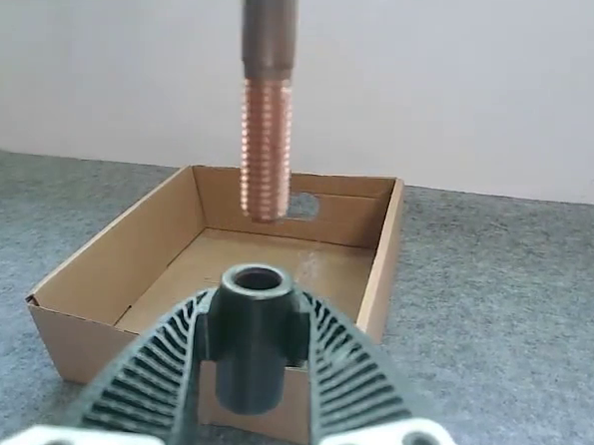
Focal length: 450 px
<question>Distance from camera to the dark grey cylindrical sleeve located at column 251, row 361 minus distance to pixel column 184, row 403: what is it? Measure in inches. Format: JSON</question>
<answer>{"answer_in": 1.0}</answer>
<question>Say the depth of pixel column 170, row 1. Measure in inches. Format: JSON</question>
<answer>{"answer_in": 17.7}</answer>
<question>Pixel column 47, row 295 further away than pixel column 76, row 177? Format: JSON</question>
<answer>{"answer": false}</answer>
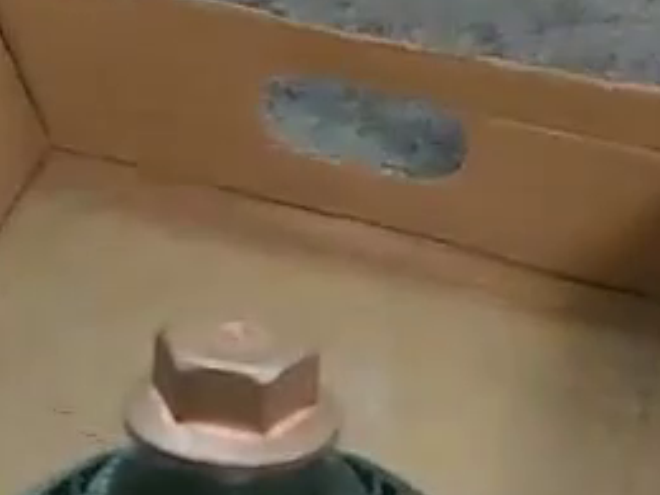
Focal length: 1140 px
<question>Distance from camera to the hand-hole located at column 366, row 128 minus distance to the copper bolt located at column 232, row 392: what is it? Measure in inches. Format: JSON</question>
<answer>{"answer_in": 8.1}</answer>
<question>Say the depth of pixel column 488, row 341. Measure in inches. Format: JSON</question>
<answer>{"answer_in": 10.6}</answer>
